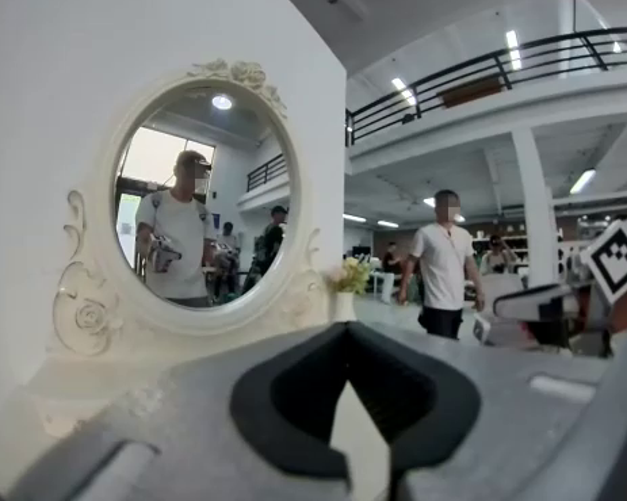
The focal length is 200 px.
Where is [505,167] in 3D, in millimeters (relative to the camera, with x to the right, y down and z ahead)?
(3819, -1568, 2825)

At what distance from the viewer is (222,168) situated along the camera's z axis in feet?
1.728

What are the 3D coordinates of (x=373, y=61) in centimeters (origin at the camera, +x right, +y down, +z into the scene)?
(108.5, -366.9, 288.0)

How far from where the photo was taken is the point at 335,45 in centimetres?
276.3

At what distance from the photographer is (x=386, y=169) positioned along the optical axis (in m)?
3.130

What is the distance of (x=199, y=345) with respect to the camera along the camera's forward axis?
466mm

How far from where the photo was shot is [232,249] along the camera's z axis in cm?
54.7

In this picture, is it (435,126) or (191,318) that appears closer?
(191,318)

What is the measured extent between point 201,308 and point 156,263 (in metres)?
0.149

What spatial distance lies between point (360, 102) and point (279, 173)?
442.3 centimetres

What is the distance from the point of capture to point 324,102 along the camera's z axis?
74.8cm

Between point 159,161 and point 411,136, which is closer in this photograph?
point 159,161

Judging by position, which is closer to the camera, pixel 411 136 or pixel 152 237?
pixel 152 237

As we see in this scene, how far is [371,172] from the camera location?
128.30 inches

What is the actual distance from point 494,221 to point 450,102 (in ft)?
17.737

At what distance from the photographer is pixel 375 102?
2.973m

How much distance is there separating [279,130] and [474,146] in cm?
279.4

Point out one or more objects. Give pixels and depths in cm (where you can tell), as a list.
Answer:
- mirror (198,205)
- flowers (355,272): 72.0 cm
